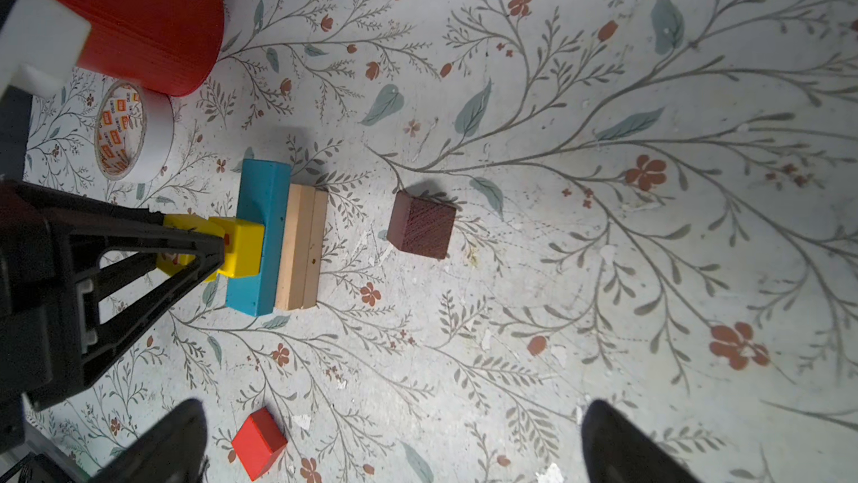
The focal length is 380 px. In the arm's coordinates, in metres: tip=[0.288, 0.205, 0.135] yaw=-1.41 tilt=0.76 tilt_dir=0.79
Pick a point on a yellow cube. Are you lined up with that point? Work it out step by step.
Yellow cube: at (243, 234)
Going straight down, the gripper lands at: (503, 332)
Error right in the image ≈ -0.131 m
Error up in the image ≈ 0.050 m
Image right, in the arm's axes = (cos(yaw), sin(yaw)) = (cos(-1.41), sin(-1.41)) = (0.160, -0.987)
Image up, in the arm's axes = (-sin(yaw), cos(yaw)) = (0.987, 0.160)
Move = error right × image right + error up × image up = -0.131 × (0.160, -0.987) + 0.050 × (0.987, 0.160) = (0.028, 0.137) m
Goal = tip + move = (0.288, 0.205) + (0.028, 0.137) = (0.316, 0.342) m
Distance to move = √(0.028² + 0.137²) = 0.140 m
Lined up (within 0.02 m)? 0.140 ≥ 0.02, so no
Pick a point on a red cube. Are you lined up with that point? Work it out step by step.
Red cube: at (258, 441)
Going straight down, the gripper lands at: (503, 332)
Error right in the image ≈ -0.166 m
Error up in the image ≈ -0.081 m
Image right, in the arm's axes = (cos(yaw), sin(yaw)) = (cos(-1.41), sin(-1.41)) = (0.160, -0.987)
Image up, in the arm's axes = (-sin(yaw), cos(yaw)) = (0.987, 0.160)
Move = error right × image right + error up × image up = -0.166 × (0.160, -0.987) + (-0.081) × (0.987, 0.160) = (-0.107, 0.151) m
Goal = tip + move = (0.288, 0.205) + (-0.107, 0.151) = (0.181, 0.356) m
Distance to move = √((-0.107)² + 0.151²) = 0.185 m
Lined up (within 0.02 m)? 0.185 ≥ 0.02, so no
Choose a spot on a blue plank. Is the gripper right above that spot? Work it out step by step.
Blue plank: at (265, 178)
Going straight down, the gripper lands at: (503, 332)
Error right in the image ≈ -0.130 m
Error up in the image ≈ 0.082 m
Image right, in the arm's axes = (cos(yaw), sin(yaw)) = (cos(-1.41), sin(-1.41)) = (0.160, -0.987)
Image up, in the arm's axes = (-sin(yaw), cos(yaw)) = (0.987, 0.160)
Move = error right × image right + error up × image up = -0.130 × (0.160, -0.987) + 0.082 × (0.987, 0.160) = (0.060, 0.141) m
Goal = tip + move = (0.288, 0.205) + (0.060, 0.141) = (0.348, 0.346) m
Distance to move = √(0.060² + 0.141²) = 0.153 m
Lined up (within 0.02 m)? 0.153 ≥ 0.02, so no
